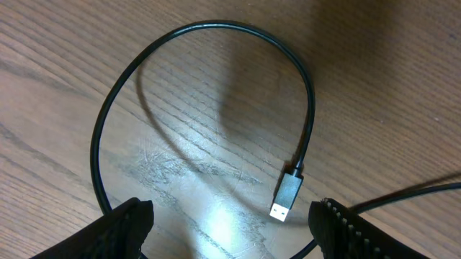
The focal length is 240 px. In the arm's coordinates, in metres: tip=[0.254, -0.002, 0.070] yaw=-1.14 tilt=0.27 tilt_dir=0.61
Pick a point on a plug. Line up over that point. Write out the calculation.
Plug: at (292, 182)
Where the gripper would land: (236, 154)
Error right in the image: about 0.042 m
Error up in the image: about -0.019 m
Image right, in the arm's axes = (cos(yaw), sin(yaw)) = (cos(-1.14), sin(-1.14)) = (0.418, -0.909)
Image up, in the arm's axes = (-sin(yaw), cos(yaw)) = (0.909, 0.418)
Move = error right * image right + error up * image up = 0.042 * (0.418, -0.909) + (-0.019) * (0.909, 0.418) = (0.000, -0.046) m
New position = tip + move = (0.254, -0.002) + (0.000, -0.046) = (0.254, -0.048) m
Length of the move = sqrt(0.000^2 + (-0.046)^2) = 0.046 m
Already lined up (within 0.02 m)? 0.046 >= 0.02, so no
